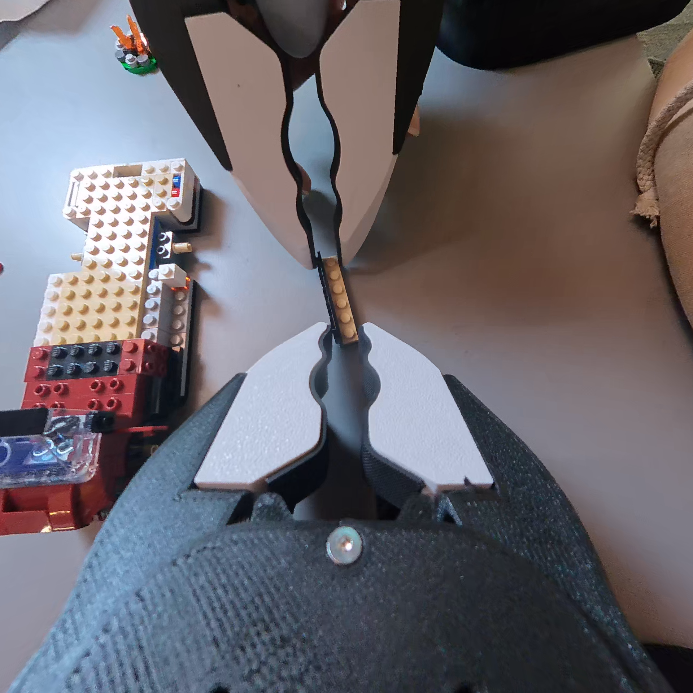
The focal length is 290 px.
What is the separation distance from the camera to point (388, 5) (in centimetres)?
9.0

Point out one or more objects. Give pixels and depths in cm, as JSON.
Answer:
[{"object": "brick model", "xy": [108, 281], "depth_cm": 14.5}, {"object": "grey table", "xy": [487, 243], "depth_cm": 16.2}, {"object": "tan studded strip", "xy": [340, 300], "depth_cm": 14.7}]

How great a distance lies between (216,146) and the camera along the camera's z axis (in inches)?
4.30

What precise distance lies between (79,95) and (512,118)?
0.296 meters

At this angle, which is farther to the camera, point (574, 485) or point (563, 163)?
point (563, 163)

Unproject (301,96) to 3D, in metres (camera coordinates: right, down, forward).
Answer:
(-0.030, -0.168, 0.196)

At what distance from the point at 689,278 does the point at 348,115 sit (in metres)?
0.179

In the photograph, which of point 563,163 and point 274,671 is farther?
point 563,163

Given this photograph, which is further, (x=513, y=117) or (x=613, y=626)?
(x=513, y=117)

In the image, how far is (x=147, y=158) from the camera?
0.618 feet

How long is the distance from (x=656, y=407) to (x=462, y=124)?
19.0cm

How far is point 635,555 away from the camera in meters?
0.121

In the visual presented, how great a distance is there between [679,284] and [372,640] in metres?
0.207

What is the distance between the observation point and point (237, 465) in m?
0.067

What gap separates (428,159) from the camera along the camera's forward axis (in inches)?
7.02

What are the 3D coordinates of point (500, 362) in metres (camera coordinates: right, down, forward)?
(0.077, 0.008, 0.145)

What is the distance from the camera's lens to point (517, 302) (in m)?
0.152

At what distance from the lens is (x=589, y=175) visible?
170 mm
